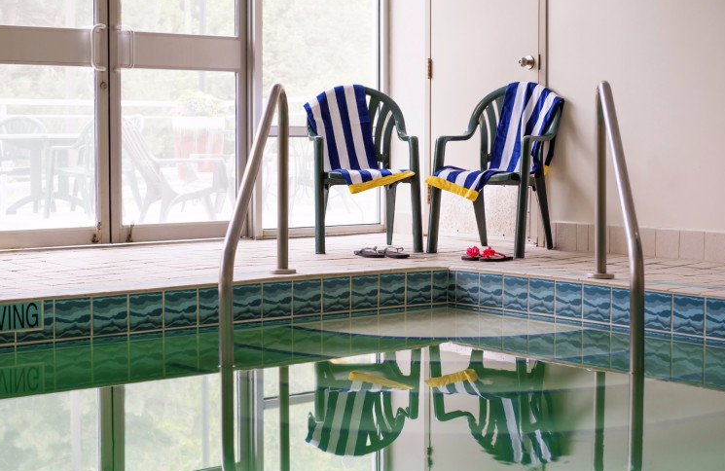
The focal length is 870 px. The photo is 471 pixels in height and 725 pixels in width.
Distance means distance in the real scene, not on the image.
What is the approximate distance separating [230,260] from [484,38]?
3209mm

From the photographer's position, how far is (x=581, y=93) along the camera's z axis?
4.85 meters

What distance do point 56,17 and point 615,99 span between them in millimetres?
3173

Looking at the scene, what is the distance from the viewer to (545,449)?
6.69ft

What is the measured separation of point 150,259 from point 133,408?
2097 millimetres

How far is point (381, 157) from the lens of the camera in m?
5.21

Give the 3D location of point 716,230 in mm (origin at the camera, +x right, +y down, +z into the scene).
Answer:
(1729, -26, 4259)

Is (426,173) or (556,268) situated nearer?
(556,268)

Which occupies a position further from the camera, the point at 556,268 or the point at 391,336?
the point at 556,268

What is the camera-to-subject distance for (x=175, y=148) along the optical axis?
17.8 feet

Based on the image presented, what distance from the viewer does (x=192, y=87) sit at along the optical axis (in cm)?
546

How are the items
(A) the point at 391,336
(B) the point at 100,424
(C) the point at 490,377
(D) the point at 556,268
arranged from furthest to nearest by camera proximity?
(D) the point at 556,268 > (A) the point at 391,336 > (C) the point at 490,377 > (B) the point at 100,424

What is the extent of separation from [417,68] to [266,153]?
1.21m

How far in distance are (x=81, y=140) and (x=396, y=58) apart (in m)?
2.33

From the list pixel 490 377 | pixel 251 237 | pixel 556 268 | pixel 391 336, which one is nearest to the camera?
pixel 490 377

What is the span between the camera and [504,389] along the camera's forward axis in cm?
260

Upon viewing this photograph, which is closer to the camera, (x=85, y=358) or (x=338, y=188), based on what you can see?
(x=85, y=358)

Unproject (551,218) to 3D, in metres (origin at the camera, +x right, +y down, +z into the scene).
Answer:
(1.10, -0.10, 5.10)

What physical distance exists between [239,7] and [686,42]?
2.77 meters

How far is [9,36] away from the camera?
483 centimetres

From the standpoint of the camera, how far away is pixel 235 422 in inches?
89.9

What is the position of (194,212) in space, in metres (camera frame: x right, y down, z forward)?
(-1.08, -0.15, 5.56)

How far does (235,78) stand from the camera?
18.5 feet
